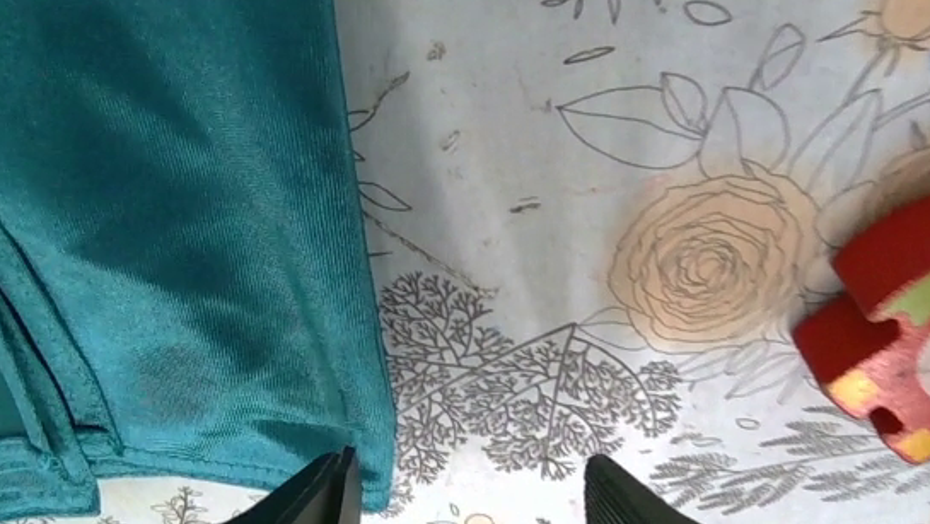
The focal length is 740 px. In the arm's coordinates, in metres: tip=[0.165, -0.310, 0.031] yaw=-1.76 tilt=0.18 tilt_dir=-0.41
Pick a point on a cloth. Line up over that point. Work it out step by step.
Cloth: at (84, 104)
Going straight down, the gripper lands at: (464, 394)
Gap right in the picture ≈ -0.060 m
Gap up in the picture ≈ 0.068 m
Picture right, in the arm's axes = (cos(yaw), sin(yaw)) = (cos(-1.76), sin(-1.76)) = (-0.188, -0.982)
Picture up, in the arm's axes = (-sin(yaw), cos(yaw)) = (0.982, -0.188)
Move = gap right · picture right + gap up · picture up = -0.060 · (-0.188, -0.982) + 0.068 · (0.982, -0.188) = (0.078, 0.046) m
Target = tip + move = (0.165, -0.310) + (0.078, 0.046) = (0.243, -0.264) m
Distance to move = √(0.078² + 0.046²) = 0.091 m
Lined up before the move (within 0.02 m)? 0.091 ≥ 0.02, so no
